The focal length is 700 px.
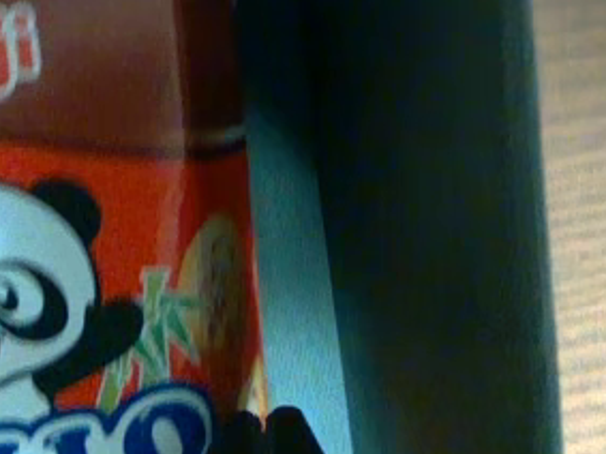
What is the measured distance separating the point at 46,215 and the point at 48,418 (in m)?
0.026

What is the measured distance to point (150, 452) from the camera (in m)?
0.089

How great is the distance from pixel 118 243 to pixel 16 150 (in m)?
0.017

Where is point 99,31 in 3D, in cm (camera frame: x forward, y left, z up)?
(8.5, 2.6, 2.5)

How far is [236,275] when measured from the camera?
0.305 feet

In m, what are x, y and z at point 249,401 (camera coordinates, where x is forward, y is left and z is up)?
(0.096, 0.008, -0.024)

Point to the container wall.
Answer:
(407,148)

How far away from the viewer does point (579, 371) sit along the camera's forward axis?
6.31 inches

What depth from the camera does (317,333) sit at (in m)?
0.145

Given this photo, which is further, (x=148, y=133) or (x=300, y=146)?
(x=300, y=146)

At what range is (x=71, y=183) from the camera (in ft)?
0.280

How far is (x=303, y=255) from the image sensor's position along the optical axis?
0.142 meters

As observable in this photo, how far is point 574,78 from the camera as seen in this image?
0.149 m

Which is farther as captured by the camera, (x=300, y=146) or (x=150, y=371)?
(x=300, y=146)

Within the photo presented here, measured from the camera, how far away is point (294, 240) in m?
0.141
